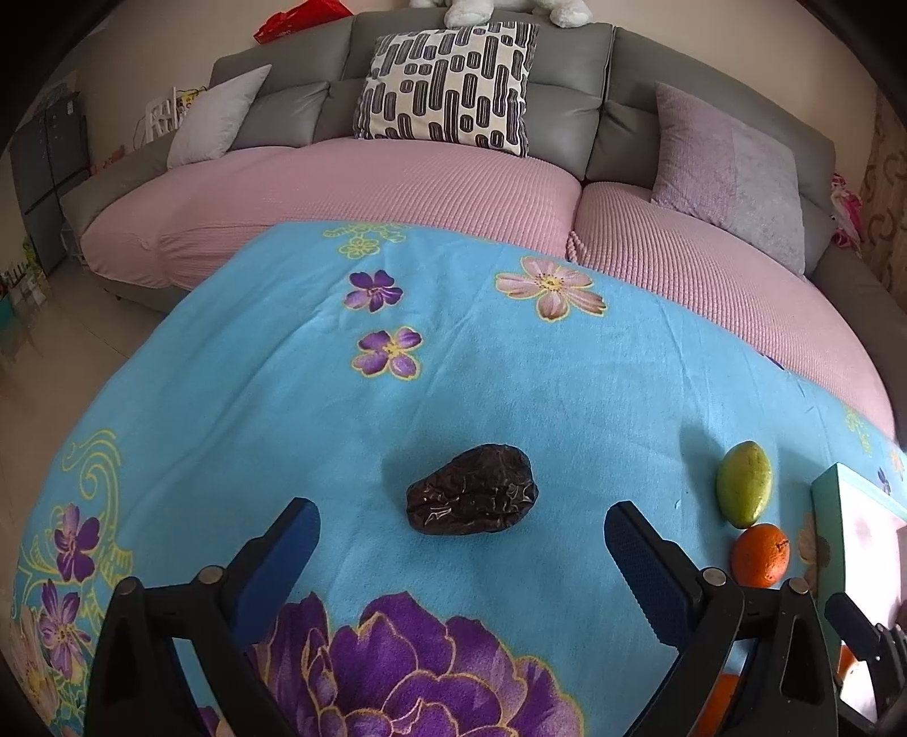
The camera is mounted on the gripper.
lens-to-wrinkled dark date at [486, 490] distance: 13.3 centimeters
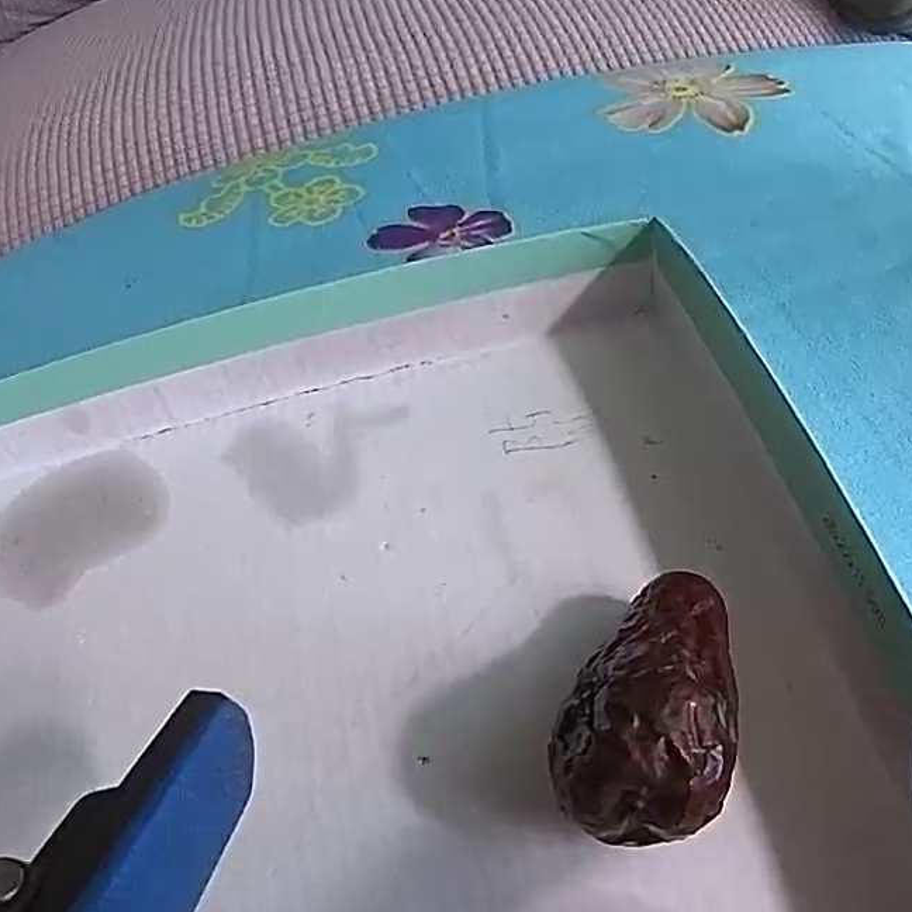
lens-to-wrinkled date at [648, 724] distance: 12.7 centimeters
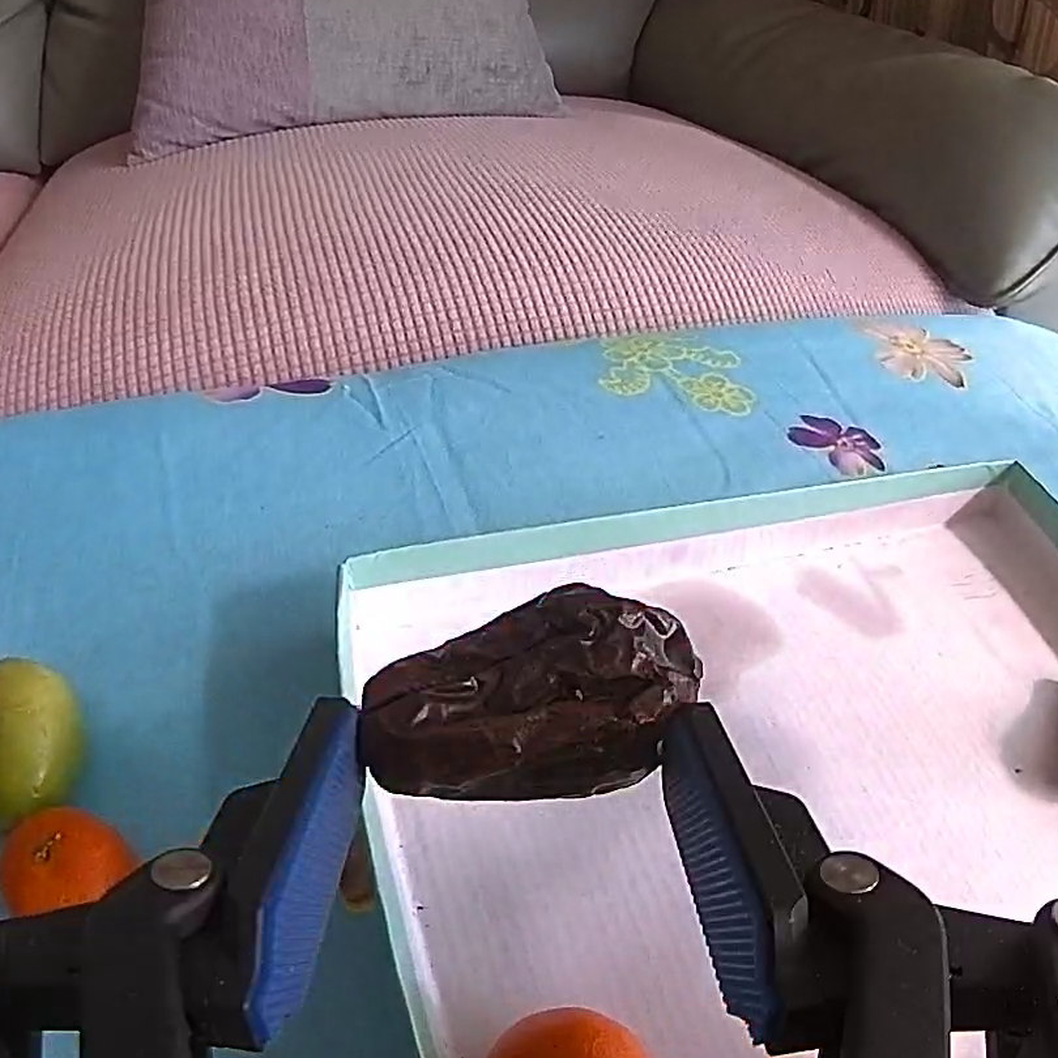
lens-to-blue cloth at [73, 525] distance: 27.4 centimeters
